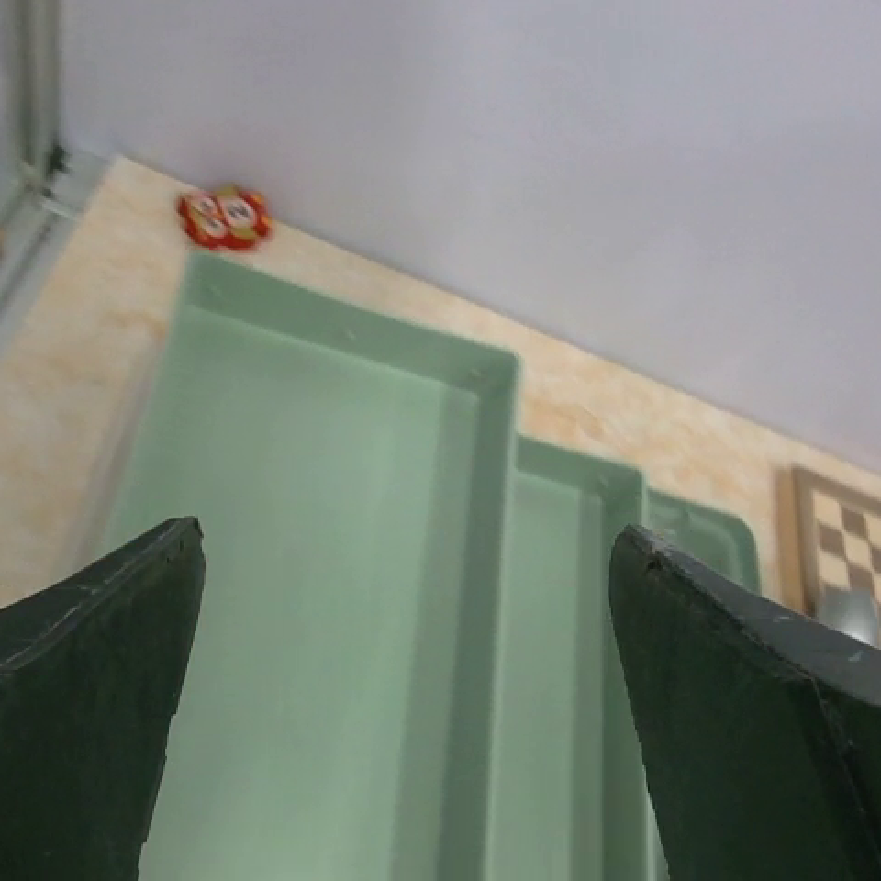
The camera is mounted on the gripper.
Measured against the claw, the outermost tray at <305, 514> lies left.
The outermost tray at <305, 514> has a depth from the camera of 364 millimeters.
